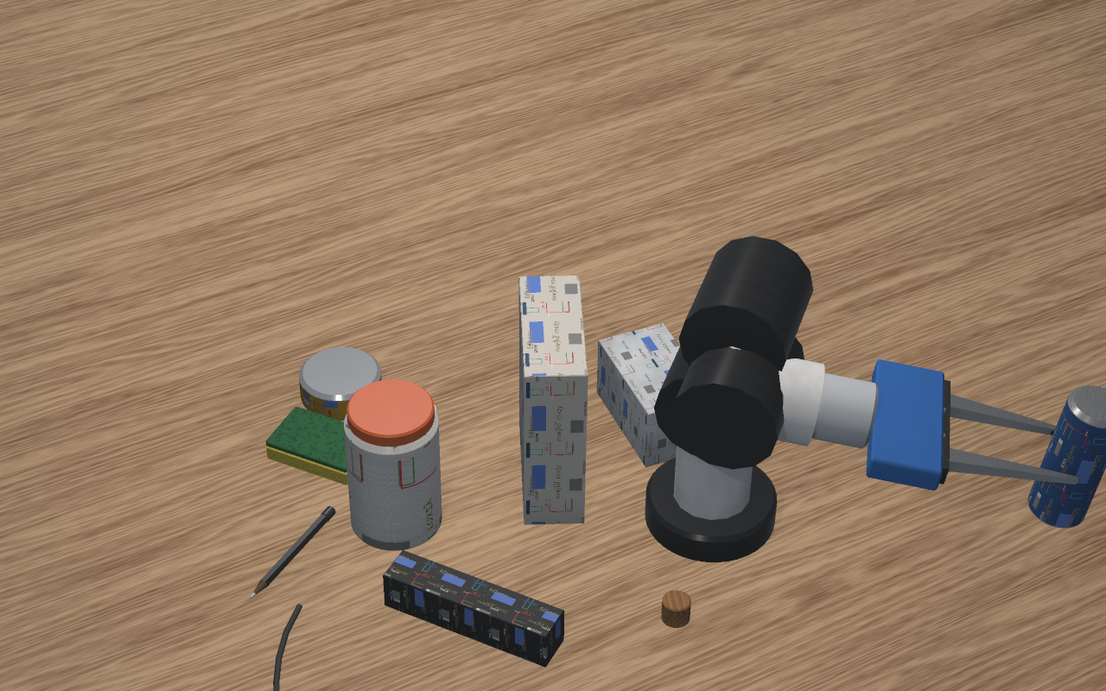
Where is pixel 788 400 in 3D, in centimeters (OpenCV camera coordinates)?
(20.6, 4.8, 184.6)

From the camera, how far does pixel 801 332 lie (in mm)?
2290

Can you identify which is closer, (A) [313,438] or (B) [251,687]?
(B) [251,687]

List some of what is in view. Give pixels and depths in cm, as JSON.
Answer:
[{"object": "box", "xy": [552, 399], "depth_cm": 195.5}, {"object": "cylinder", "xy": [676, 609], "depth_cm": 194.2}]

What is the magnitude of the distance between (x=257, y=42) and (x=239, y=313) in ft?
1.834

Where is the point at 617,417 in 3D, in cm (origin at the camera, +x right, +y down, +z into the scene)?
(6.6, 7.4, 216.7)

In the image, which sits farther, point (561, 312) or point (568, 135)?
point (568, 135)

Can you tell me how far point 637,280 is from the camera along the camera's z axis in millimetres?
2358

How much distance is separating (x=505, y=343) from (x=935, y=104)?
710mm

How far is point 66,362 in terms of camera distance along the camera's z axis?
2.241 m

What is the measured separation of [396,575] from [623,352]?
360 mm

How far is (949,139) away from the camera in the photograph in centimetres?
257.7

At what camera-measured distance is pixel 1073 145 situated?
2.569m

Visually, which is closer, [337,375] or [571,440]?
[571,440]

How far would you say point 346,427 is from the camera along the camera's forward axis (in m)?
1.968

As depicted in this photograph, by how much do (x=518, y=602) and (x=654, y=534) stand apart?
181 mm

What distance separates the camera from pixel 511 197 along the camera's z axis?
2.477 metres

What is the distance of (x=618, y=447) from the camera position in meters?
2.146
